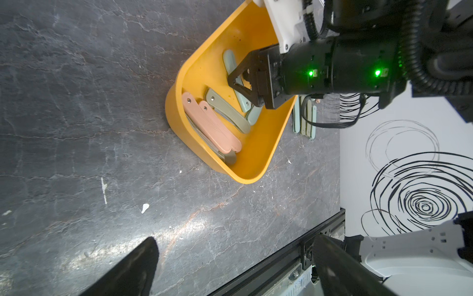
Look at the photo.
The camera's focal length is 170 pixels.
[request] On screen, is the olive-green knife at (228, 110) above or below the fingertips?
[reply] above
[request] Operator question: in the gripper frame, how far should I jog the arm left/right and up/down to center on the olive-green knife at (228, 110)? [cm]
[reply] left: 1.0cm / up: 2.1cm
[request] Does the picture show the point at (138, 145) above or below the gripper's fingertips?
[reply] above
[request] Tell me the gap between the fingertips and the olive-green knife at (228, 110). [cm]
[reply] 20.3cm
